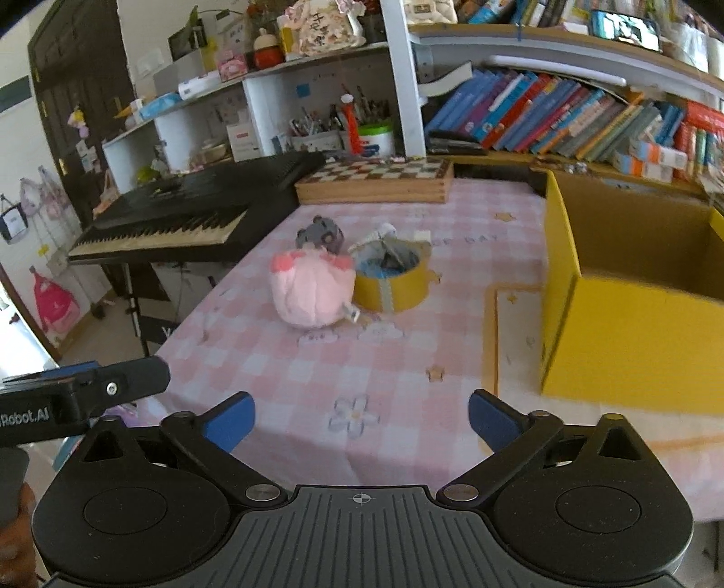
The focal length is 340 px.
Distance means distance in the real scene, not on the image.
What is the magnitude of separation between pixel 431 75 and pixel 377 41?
9.24 inches

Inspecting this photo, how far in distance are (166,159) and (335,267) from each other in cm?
102.8

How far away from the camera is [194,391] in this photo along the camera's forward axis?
11.75 inches

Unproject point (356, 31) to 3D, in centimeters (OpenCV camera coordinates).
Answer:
(-1.4, -54.6, 48.9)

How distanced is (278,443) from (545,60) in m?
0.829

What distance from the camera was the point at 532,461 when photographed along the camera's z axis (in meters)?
0.066

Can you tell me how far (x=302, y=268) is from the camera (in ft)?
0.999

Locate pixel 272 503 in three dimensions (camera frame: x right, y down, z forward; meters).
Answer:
(-0.016, 0.033, 0.050)

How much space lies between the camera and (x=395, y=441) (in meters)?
0.233

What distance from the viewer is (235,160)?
874mm

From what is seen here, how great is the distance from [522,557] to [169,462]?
8.2 centimetres

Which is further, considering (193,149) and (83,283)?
(83,283)

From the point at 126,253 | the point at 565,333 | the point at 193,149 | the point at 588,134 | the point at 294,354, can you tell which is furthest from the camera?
the point at 193,149

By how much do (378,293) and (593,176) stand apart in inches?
18.71

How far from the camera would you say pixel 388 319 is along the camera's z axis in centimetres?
33.7

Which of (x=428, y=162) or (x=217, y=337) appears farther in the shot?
(x=428, y=162)

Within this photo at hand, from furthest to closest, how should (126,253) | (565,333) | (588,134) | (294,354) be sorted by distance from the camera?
1. (126,253)
2. (588,134)
3. (294,354)
4. (565,333)

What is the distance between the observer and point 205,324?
1.250 ft

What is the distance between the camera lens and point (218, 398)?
28.8 cm

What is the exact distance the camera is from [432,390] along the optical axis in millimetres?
263

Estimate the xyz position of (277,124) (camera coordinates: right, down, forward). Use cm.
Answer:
(-24.1, -52.5, 81.5)

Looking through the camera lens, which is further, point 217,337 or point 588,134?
point 588,134

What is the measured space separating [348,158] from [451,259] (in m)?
0.504
